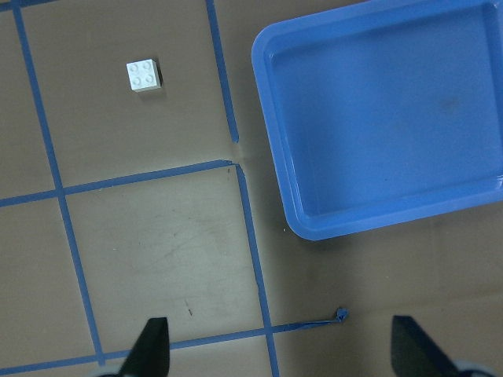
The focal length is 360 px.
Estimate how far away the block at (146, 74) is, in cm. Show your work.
Actual size ≈ 3.5 cm
Endpoints: (129, 78), (158, 72)
Size in the image = √((158 - 129)² + (78 - 72)²) = 30 px
Depth = focal length · actual size / size in the image = 360 · 3.5 / 30 = 42.0 cm
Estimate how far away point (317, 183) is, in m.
0.478
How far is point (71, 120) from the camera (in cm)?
47.2
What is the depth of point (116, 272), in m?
0.497
